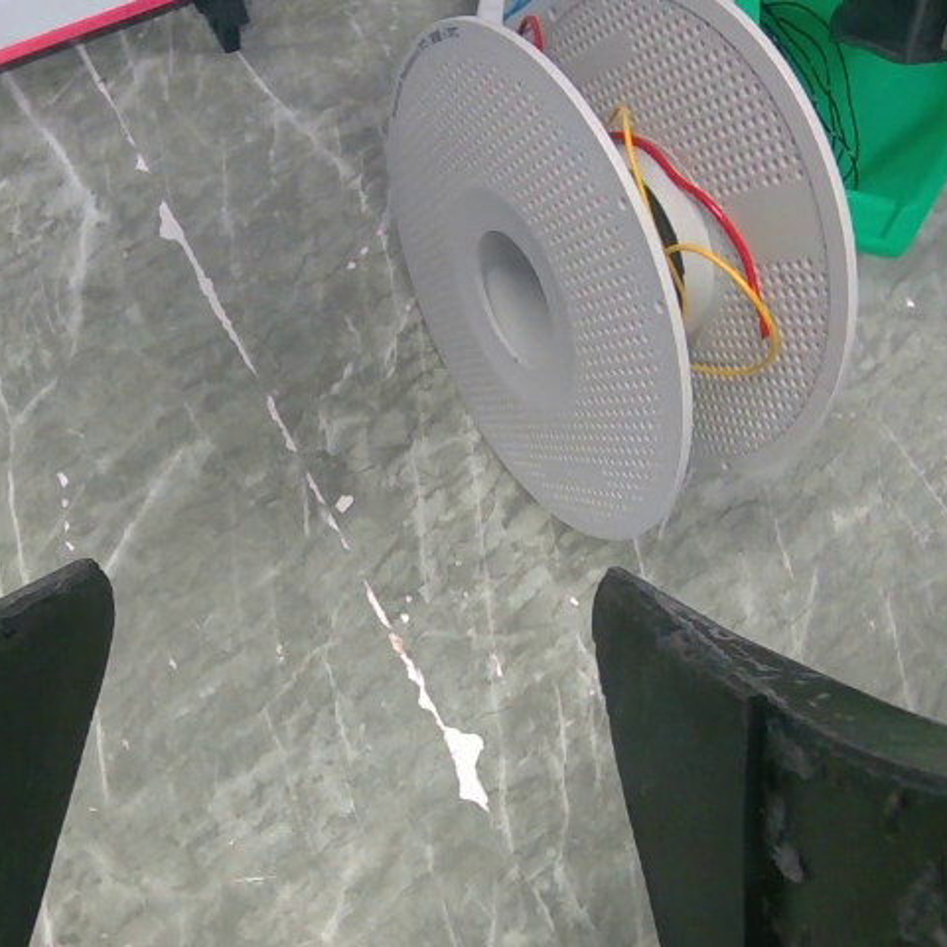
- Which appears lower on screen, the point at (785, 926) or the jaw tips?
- In the photo, the point at (785, 926) appears lower than the jaw tips.
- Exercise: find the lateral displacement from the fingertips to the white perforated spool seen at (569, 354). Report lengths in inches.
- For the white perforated spool seen at (569, 354): 3 in right.
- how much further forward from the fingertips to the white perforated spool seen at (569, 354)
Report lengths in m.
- Estimated 0.14 m.
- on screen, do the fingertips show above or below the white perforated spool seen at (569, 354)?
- The fingertips appear below the white perforated spool seen at (569, 354) in the frame.
